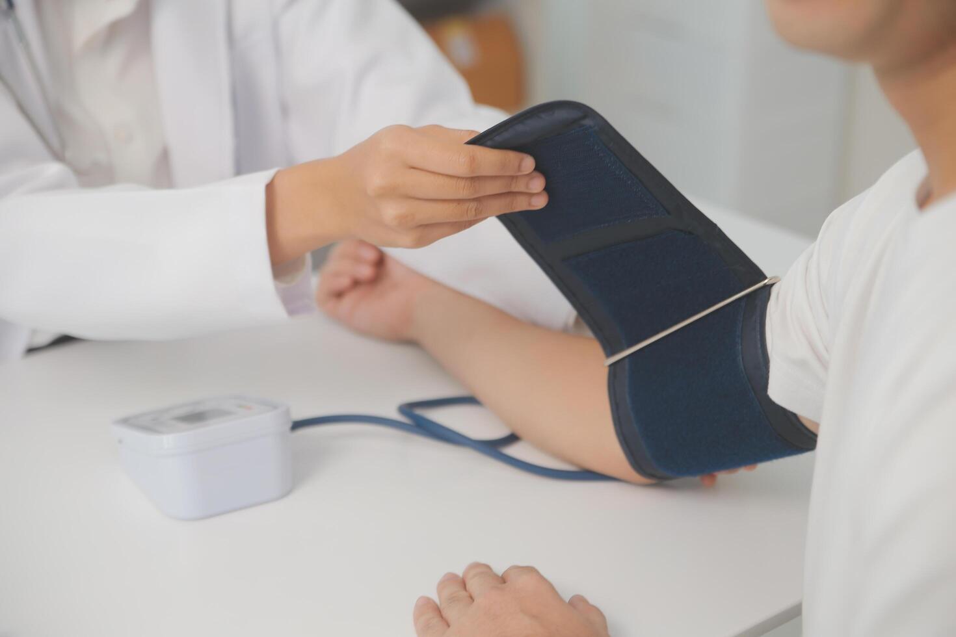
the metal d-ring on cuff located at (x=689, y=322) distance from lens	43.1 inches
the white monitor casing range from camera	42.2 inches
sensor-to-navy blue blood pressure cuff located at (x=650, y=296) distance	43.4 inches
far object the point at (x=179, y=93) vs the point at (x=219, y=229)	the point at (x=179, y=93)
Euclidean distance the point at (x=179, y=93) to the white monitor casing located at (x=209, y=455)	18.1 inches
